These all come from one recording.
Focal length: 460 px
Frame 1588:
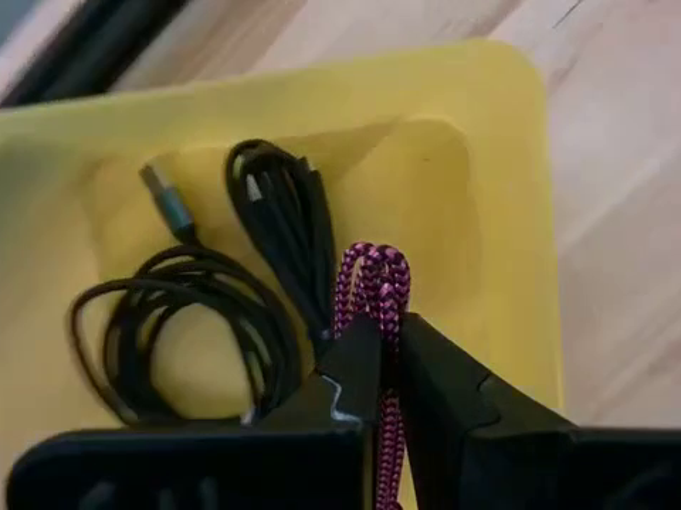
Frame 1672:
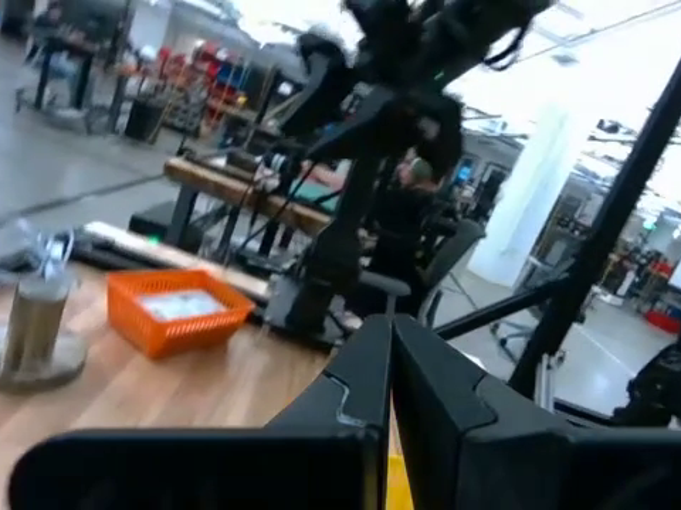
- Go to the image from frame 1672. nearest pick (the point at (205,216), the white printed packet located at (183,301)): The white printed packet located at (183,301)
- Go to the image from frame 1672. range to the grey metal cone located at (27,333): 42.1 centimetres
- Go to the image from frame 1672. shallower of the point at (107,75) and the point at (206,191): The point at (206,191)
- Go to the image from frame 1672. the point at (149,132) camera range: 476.5 centimetres
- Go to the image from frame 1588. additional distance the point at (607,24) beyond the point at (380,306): 8.6 centimetres
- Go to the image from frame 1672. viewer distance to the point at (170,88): 462.5 centimetres
